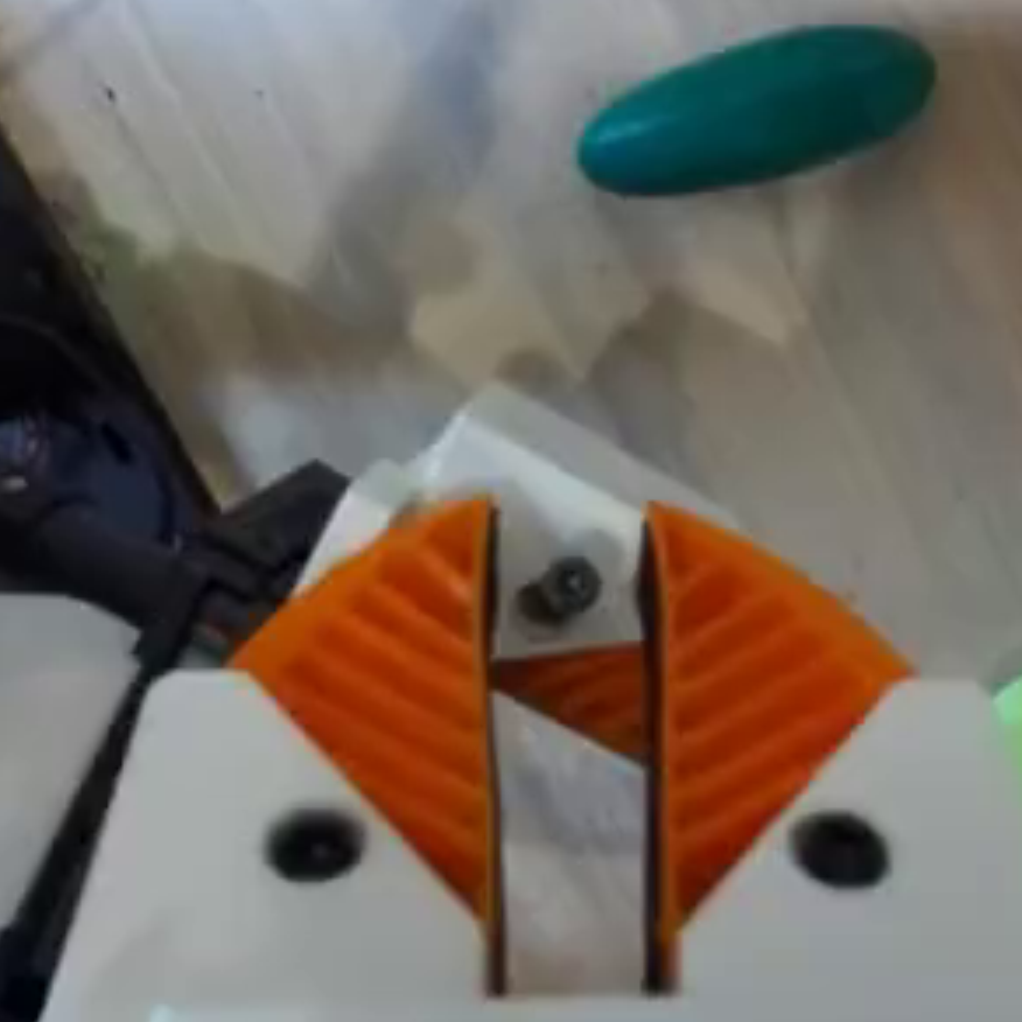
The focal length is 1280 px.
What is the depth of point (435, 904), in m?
0.108
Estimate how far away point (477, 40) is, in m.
0.346
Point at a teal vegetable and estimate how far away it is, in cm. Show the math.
Location: (757, 103)
Edges: (581, 171), (932, 54)
Size in pixels = √((932 - 581)² + (171 - 54)²) = 370 px
Actual size ≈ 8.9 cm
Distance = focal length · actual size / size in pixels = 1280 · 8.9 / 370 = 30.8 cm
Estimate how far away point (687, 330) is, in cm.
35.7
